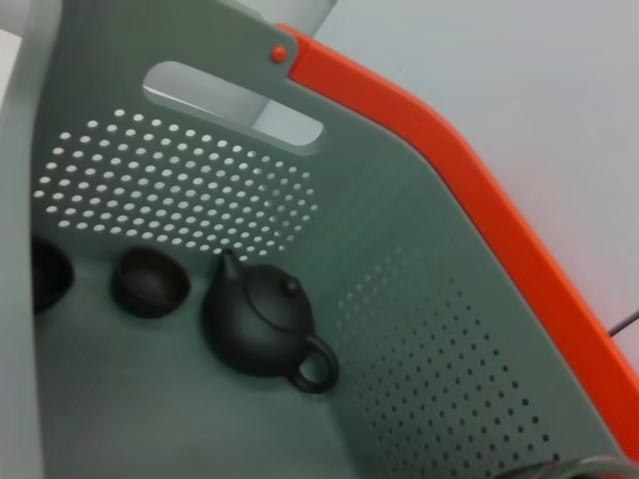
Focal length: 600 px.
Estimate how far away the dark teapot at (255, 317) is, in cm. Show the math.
Actual size ≈ 8.5 cm
Edge pixels: (204, 299), (325, 343)
Apparent size = sqrt((325 - 204)^2 + (343 - 299)^2) = 129 px
Depth = focal length * actual size / apparent size = 600 * 8.5 / 129 = 39.5 cm
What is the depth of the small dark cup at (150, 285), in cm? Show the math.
Actual size ≈ 4.5 cm
Edge pixels: (114, 265), (182, 302)
Apparent size = sqrt((182 - 114)^2 + (302 - 265)^2) = 77 px
Depth = focal length * actual size / apparent size = 600 * 4.5 / 77 = 35.1 cm
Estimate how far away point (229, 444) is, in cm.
34.3
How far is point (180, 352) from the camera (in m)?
0.365
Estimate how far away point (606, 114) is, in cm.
34.2
